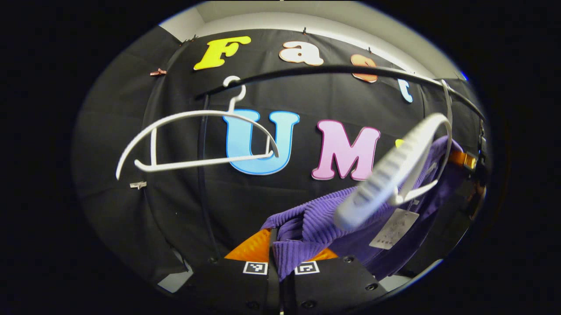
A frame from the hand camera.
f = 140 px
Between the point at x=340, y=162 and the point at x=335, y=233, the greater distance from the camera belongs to the point at x=340, y=162.
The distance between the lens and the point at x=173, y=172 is 566 mm.
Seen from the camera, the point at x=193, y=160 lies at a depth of 571 mm.
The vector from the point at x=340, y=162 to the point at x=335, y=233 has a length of 574 mm.
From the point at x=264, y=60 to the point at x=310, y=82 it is 264 mm.
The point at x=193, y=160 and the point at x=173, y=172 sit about 151 mm from each other.
